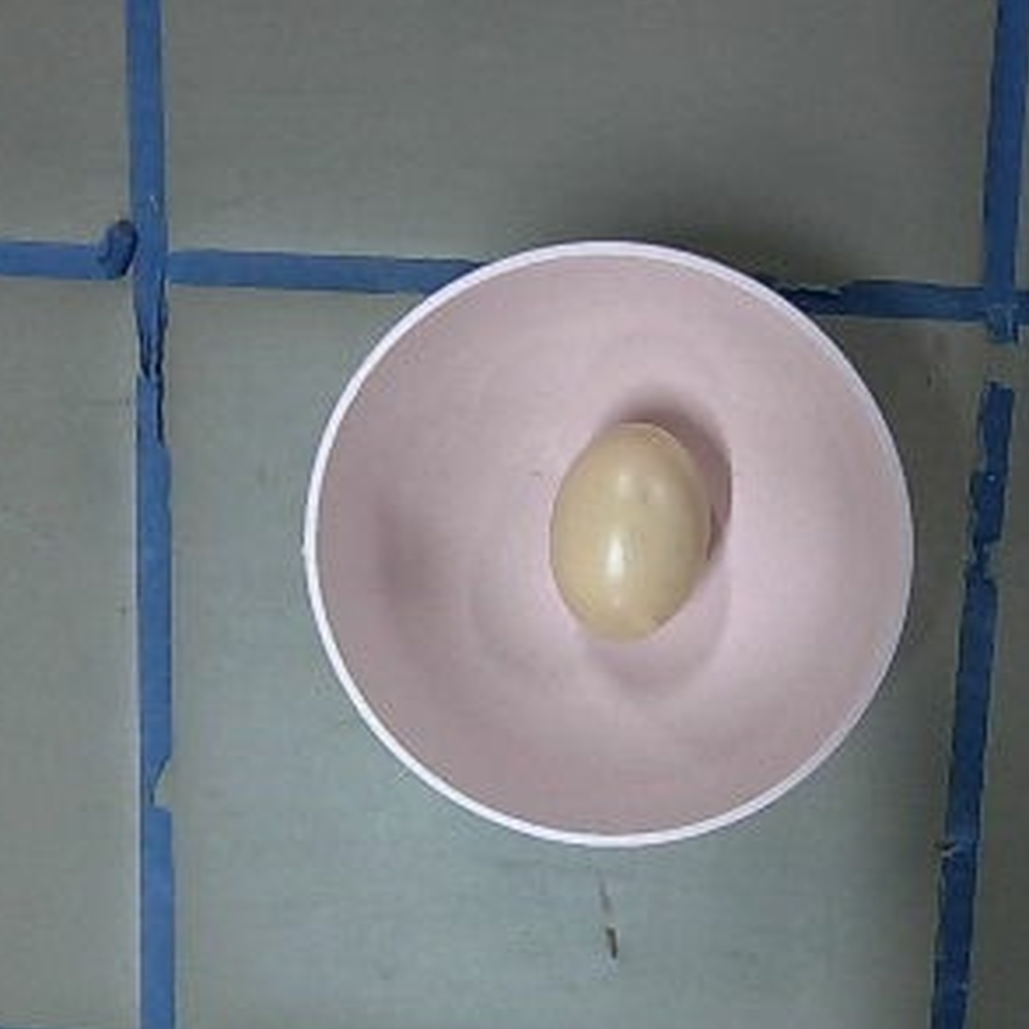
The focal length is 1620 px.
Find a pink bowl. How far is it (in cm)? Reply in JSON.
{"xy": [572, 736], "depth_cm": 44.9}
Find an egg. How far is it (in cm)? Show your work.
Location: (635, 526)
Edge pixels: (631, 425), (631, 638)
Size in pixels = 638 - 425 = 213 px
Actual size ≈ 5.7 cm
Depth = focal length * actual size / size in pixels = 1620 * 5.7 / 213 = 43.4 cm
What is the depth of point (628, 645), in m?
0.465
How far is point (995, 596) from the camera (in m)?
0.465
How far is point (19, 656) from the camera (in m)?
0.477
